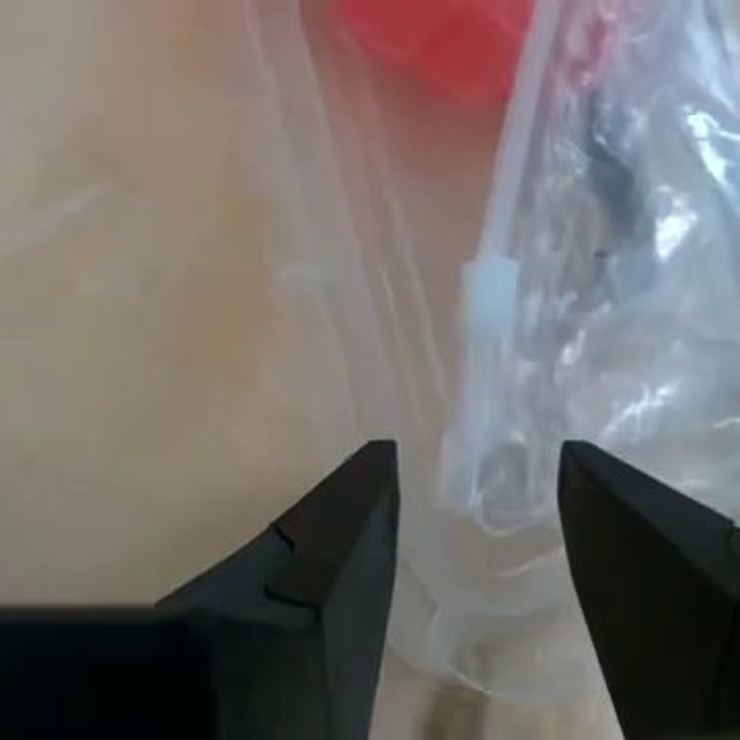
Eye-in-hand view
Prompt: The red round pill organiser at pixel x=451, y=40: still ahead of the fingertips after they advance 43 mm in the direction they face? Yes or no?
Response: Yes.

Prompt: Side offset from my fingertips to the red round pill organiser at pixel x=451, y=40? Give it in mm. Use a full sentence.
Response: The arm's lateral step to align the jaws with the red round pill organiser at pixel x=451, y=40 is 2 mm left.

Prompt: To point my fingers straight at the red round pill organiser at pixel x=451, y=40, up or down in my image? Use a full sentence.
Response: Pointing the TCP at the red round pill organiser at pixel x=451, y=40 means moving it in the image up.

